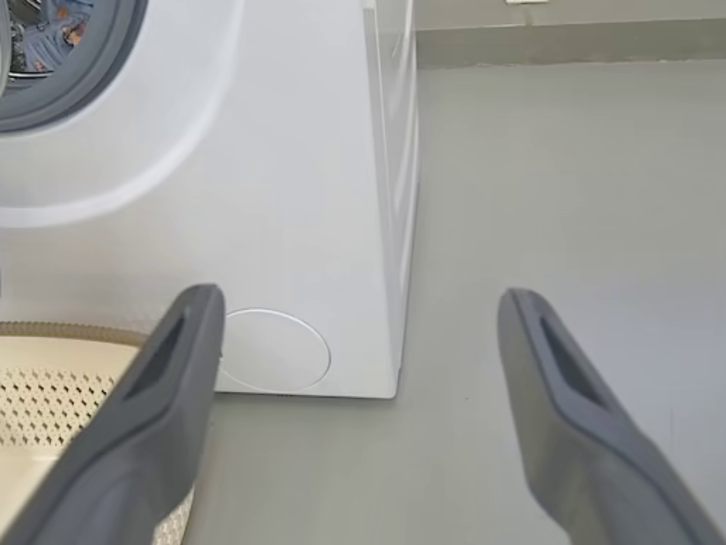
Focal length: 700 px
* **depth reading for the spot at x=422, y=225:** 85.3 centimetres
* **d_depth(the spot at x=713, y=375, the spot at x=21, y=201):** 10.8 centimetres
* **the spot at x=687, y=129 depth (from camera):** 99.8 centimetres
